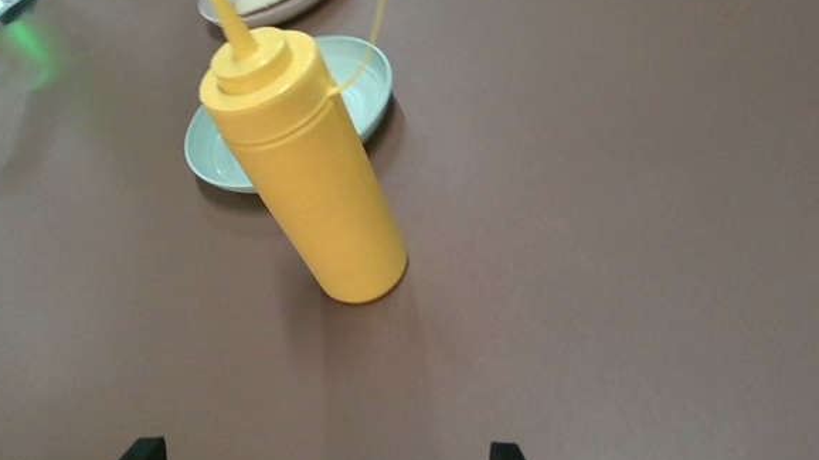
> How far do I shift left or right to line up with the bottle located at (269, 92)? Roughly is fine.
The horizontal offset in the image from the tool tip to the bottle located at (269, 92) is 3 cm left.
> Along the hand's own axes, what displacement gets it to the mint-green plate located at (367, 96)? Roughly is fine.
The TCP reaches the mint-green plate after a tool-frame translation of 1 cm right, 16 cm up and 33 cm forward.
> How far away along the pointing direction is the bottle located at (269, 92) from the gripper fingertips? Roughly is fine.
Counting only the direction the gripper points, the bottle located at (269, 92) is ahead of the jaw tips by 9 cm.
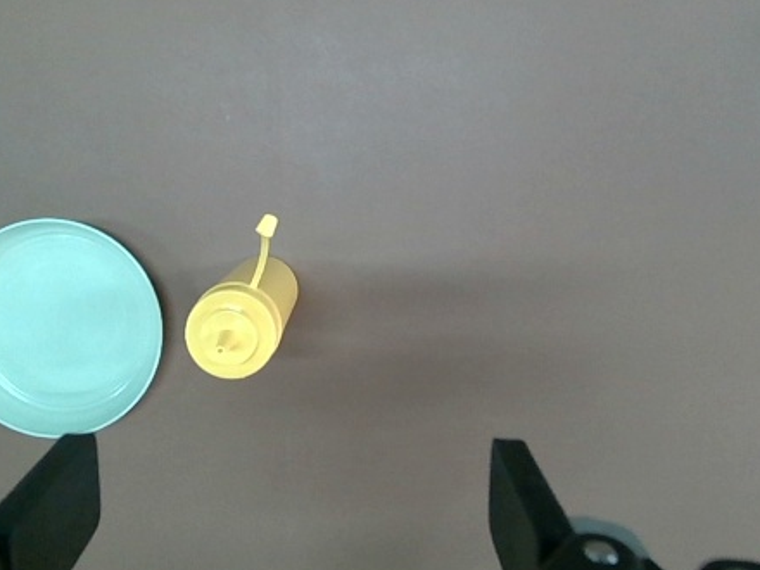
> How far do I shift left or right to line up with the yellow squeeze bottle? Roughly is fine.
The horizontal offset in the image from the tool tip to the yellow squeeze bottle is 6 cm left.
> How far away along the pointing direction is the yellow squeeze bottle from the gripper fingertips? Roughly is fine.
Counting only the direction the gripper points, the yellow squeeze bottle is ahead of the jaw tips by 27 cm.
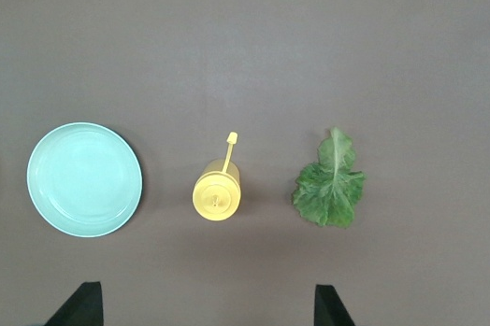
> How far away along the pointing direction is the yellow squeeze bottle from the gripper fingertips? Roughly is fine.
Counting only the direction the gripper points, the yellow squeeze bottle is ahead of the jaw tips by 30 cm.
